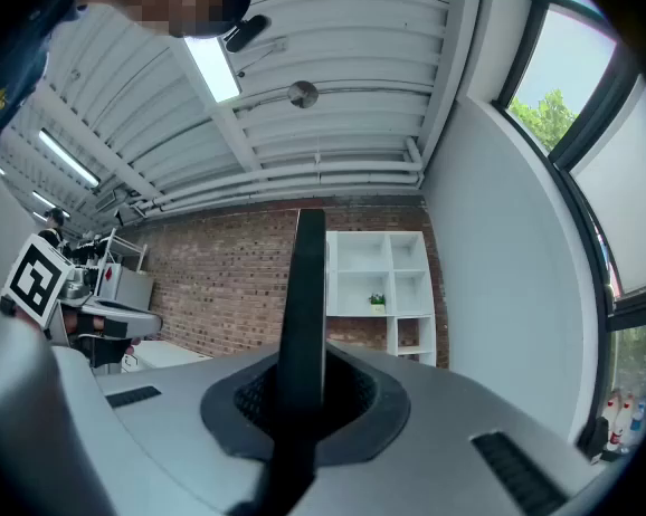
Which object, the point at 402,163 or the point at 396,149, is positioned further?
the point at 396,149

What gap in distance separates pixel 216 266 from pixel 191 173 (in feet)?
4.666

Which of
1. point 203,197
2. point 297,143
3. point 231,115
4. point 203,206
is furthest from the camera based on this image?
point 203,206

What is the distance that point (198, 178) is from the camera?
1.912 meters

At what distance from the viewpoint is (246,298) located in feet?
5.255

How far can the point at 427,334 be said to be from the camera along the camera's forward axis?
1.120 meters

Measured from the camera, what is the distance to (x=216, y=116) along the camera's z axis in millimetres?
1033

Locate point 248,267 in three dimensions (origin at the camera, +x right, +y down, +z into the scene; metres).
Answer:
(-0.798, 0.103, 1.714)

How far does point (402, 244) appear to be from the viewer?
1.464 meters

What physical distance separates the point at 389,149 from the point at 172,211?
3080mm

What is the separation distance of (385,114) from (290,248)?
163.5 centimetres

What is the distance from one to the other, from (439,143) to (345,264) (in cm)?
152.4

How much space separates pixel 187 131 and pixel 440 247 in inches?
118.34

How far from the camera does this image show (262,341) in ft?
4.749

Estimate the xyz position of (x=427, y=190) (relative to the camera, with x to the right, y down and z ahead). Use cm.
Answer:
(119.2, -76.2, 168.8)

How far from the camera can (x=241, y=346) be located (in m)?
1.436

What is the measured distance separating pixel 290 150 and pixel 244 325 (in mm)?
1943

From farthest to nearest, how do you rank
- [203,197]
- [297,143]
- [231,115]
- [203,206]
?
[203,206], [203,197], [297,143], [231,115]

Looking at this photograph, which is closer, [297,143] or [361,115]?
[361,115]

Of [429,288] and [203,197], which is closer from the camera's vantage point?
[429,288]

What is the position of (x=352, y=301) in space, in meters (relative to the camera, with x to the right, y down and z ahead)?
(0.257, 0.370, 1.424)

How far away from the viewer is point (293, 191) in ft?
5.926

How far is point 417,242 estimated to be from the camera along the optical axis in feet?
4.424
